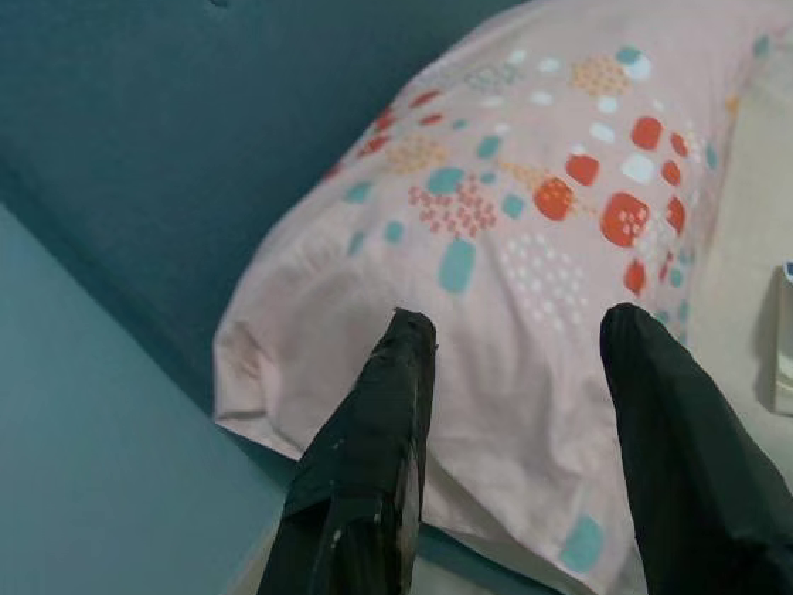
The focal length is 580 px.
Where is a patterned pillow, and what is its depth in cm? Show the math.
Pixel: (533, 187)
Opposite edges: (318, 189), (685, 298)
Apparent span = √((685 − 318)² + (298 − 189)²) = 383 px
Physical span ≈ 29.6 cm
Depth = focal length × physical span / apparent span = 580 × 29.6 / 383 = 44.8 cm
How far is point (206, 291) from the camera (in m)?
0.539
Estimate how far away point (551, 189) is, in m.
0.410
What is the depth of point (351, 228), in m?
0.427
